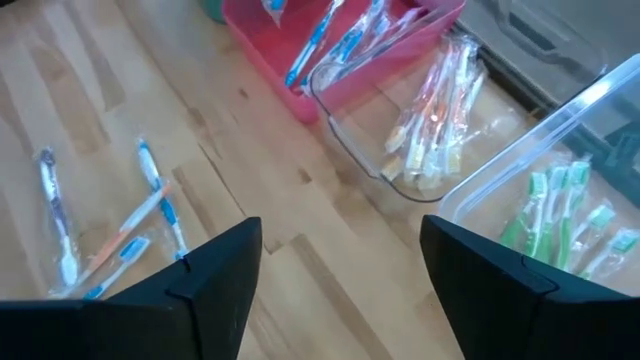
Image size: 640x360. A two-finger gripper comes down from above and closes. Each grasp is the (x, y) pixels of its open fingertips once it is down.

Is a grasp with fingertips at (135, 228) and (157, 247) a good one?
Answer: No

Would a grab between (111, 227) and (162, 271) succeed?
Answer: No

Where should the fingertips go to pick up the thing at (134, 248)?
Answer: [[127, 239], [146, 260]]

